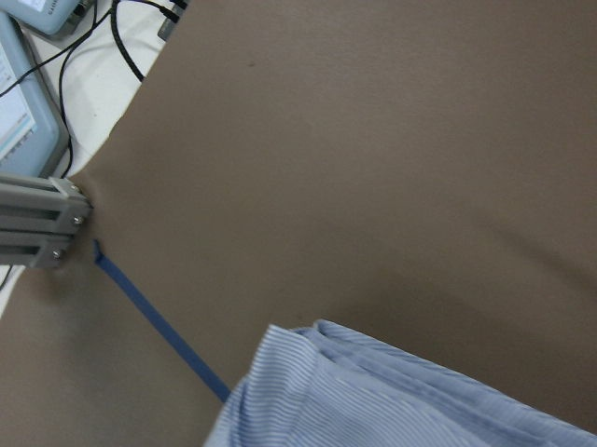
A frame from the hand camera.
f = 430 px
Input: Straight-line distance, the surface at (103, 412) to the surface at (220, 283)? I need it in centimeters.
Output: 14.2 cm
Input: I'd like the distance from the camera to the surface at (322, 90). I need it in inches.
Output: 10.9 in
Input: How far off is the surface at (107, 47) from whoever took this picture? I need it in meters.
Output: 0.497 m
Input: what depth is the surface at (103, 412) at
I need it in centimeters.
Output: 32.4 cm
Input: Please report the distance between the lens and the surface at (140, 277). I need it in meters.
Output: 0.321 m
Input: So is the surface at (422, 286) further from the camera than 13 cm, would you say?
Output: yes
